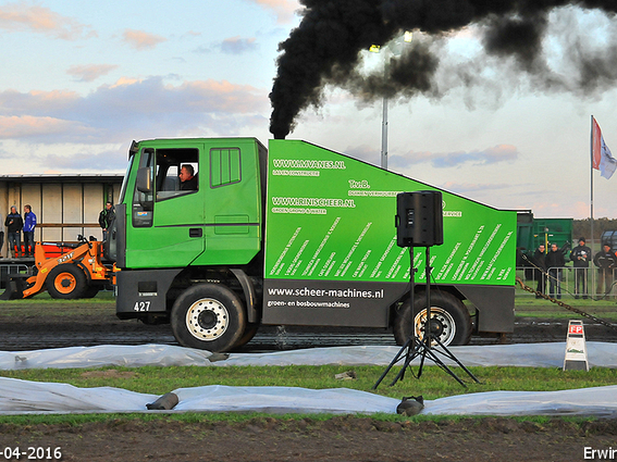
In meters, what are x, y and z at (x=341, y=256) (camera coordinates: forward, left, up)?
(10.02, -0.47, -0.36)

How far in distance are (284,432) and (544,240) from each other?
3117cm

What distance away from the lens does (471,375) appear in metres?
7.60

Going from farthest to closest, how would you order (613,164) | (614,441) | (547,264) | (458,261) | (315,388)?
1. (613,164)
2. (547,264)
3. (458,261)
4. (315,388)
5. (614,441)

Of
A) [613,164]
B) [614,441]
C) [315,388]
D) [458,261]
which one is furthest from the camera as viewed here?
[613,164]

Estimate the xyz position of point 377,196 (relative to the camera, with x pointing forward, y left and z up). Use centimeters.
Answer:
(988, -97, 49)

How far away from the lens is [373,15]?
16518 mm

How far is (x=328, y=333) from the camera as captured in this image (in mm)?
13479

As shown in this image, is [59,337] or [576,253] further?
[576,253]

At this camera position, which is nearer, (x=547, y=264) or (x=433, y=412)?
(x=433, y=412)

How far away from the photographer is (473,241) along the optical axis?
32.4 feet

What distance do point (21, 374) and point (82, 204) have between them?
16.2 metres

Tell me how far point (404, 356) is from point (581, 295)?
1315 centimetres

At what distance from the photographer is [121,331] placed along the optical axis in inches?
529

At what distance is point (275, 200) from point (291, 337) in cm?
371

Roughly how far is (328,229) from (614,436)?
5302 mm

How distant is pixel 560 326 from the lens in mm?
14385

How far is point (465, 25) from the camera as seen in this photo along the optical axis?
1608 cm

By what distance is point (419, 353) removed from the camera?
24.5 feet

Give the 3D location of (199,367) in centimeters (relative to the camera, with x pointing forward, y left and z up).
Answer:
(862, 134, -169)

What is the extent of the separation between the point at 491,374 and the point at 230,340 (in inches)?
150

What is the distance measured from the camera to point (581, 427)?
5541 millimetres
